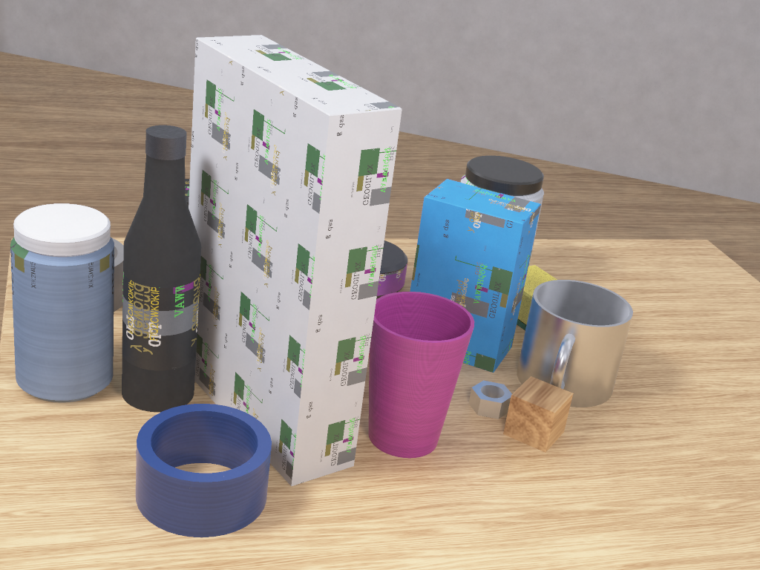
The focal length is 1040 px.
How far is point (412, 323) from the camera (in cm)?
85.9
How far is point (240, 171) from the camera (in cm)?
77.1
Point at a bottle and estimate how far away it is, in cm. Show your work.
Pixel: (161, 283)
Edge pixels: (123, 268), (199, 269)
Size in the image = √((199 − 123)² + (269 − 268)²) = 76 px
True size ≈ 5.8 cm
Distance from the camera = focal length × true size ÷ size in the image = 1040 × 5.8 ÷ 76 = 79.4 cm
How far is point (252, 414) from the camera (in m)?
0.822
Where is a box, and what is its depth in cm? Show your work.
Pixel: (477, 260)
Edge pixels: (414, 264), (523, 286)
Size in the image = √((523 − 414)² + (286 − 264)²) = 111 px
True size ≈ 10.4 cm
Distance from the camera = focal length × true size ÷ size in the image = 1040 × 10.4 ÷ 111 = 97.4 cm
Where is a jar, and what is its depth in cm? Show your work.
Pixel: (63, 301)
Edge pixels: (62, 203), (62, 401)
Size in the image = 401 − 203 = 198 px
True size ≈ 16.0 cm
Distance from the camera = focal length × true size ÷ size in the image = 1040 × 16.0 ÷ 198 = 84.0 cm
